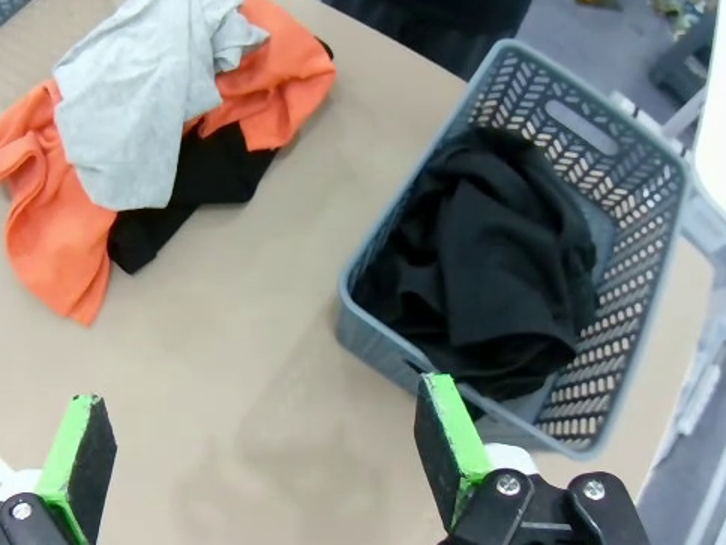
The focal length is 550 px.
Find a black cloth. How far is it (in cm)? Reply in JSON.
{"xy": [479, 275], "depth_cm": 32.0}
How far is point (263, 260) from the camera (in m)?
0.490
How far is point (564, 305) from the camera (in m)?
0.304
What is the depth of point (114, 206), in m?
0.432
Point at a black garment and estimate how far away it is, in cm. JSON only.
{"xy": [219, 173], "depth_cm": 48.6}
